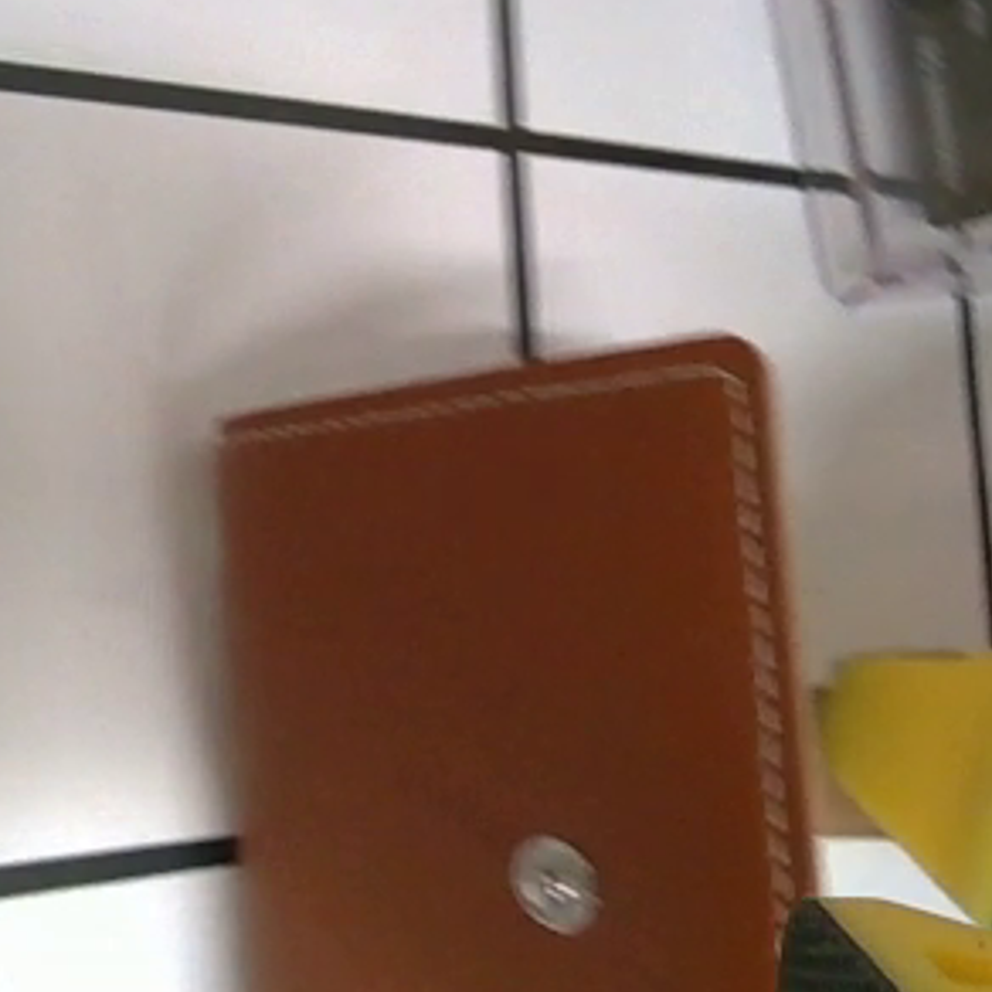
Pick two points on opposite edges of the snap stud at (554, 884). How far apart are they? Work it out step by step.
Real span ≈ 1.0 cm
Edges: (518, 847), (592, 922)
Apparent span = sqrt((592 - 518)^2 + (922 - 847)^2) = 105 px
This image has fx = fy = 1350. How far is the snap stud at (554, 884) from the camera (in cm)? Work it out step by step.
Distance = focal length * real span / apparent span = 1350 * 1.0 / 105 = 12.9 cm
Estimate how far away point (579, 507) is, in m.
0.132
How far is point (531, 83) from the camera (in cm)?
20.9
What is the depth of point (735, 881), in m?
0.120
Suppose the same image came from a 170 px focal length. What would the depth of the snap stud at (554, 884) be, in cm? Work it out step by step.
Distance = focal length * real span / apparent span = 170 * 1.0 / 105 = 1.6 cm
